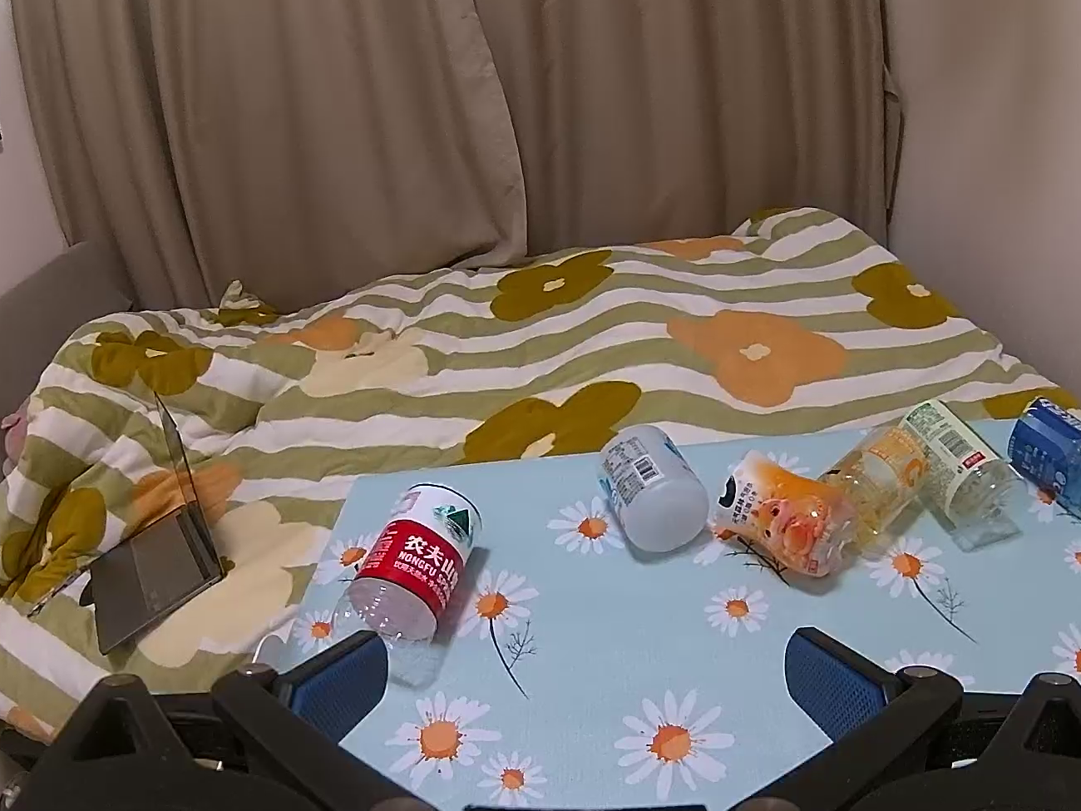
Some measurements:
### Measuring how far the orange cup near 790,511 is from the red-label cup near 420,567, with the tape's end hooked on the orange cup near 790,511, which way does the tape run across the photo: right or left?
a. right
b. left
b.

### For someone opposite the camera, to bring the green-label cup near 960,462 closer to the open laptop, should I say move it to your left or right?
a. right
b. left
a.

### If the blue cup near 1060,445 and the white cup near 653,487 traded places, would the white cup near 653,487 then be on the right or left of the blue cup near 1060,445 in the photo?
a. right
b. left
a.

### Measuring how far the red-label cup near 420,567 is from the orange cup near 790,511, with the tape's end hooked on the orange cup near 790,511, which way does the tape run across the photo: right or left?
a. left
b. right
a.

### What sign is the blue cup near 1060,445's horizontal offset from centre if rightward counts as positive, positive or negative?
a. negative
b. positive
b.

